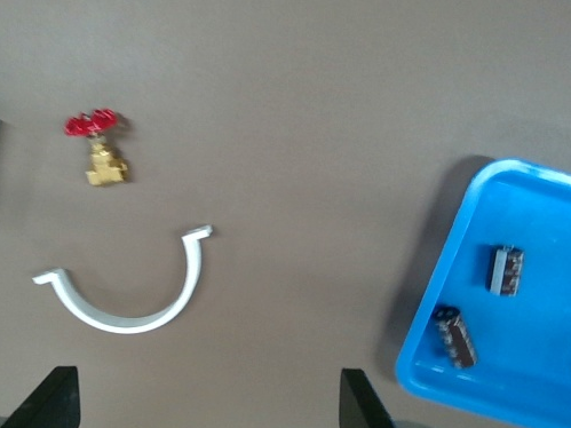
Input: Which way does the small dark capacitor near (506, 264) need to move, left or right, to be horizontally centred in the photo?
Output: left
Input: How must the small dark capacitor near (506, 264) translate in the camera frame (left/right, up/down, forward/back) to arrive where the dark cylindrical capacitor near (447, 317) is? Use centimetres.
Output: left: 4.8 cm, down: 5.7 cm, forward: 2.2 cm
